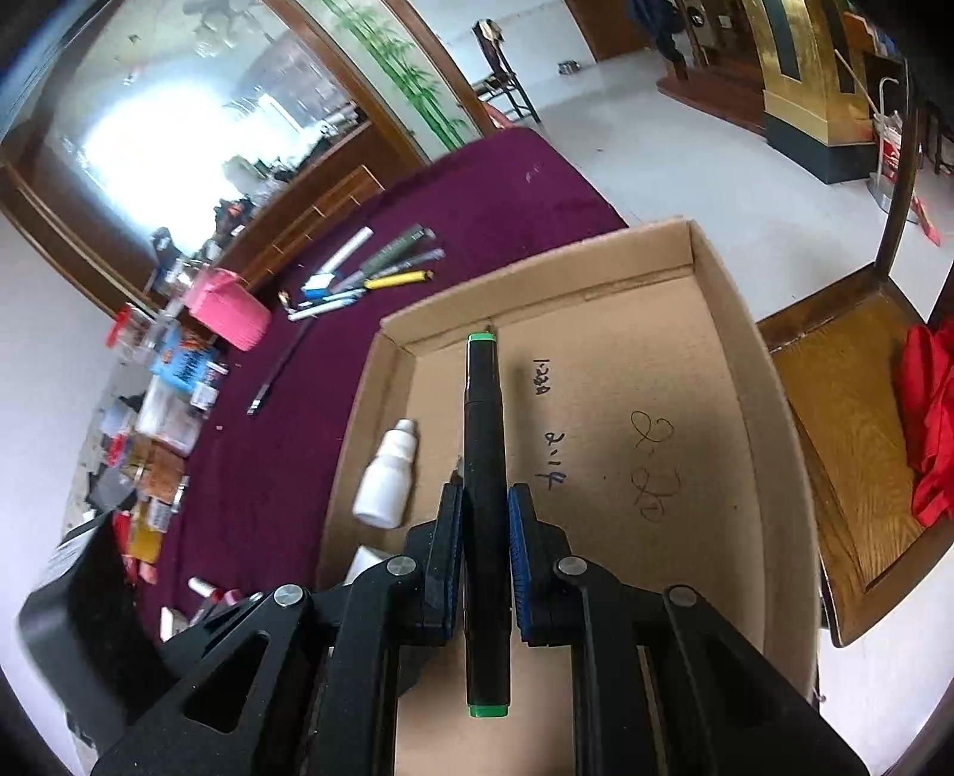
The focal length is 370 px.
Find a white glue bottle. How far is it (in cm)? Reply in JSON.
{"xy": [386, 483], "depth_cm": 19.0}
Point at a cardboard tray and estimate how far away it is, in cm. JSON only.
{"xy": [663, 421], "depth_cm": 14.6}
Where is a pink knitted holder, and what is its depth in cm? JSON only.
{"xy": [216, 300], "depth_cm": 40.5}
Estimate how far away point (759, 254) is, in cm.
92.8
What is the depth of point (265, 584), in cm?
23.9
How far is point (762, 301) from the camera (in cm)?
86.6
